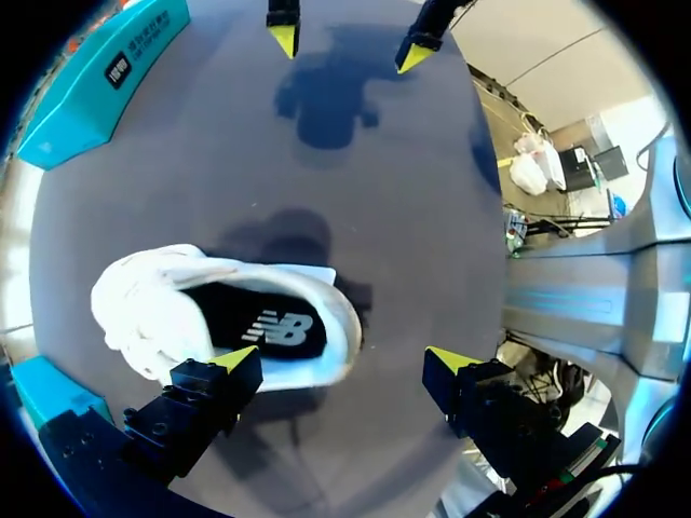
how far away is the point at [312, 71] from the camera in this shot
1) 9 inches
2) 4 inches
3) 14 inches
4) 6 inches
-> 1) 9 inches
In terms of distance from the camera, by what margin does the point at [495, 103] exceed the point at [244, 178]?
1) 45 inches
2) 10 inches
3) 21 inches
-> 1) 45 inches
Which is the more distant of the point at [292, 278] and the black insole seen at [260, 325]?
1) the point at [292, 278]
2) the black insole seen at [260, 325]
-> 2) the black insole seen at [260, 325]
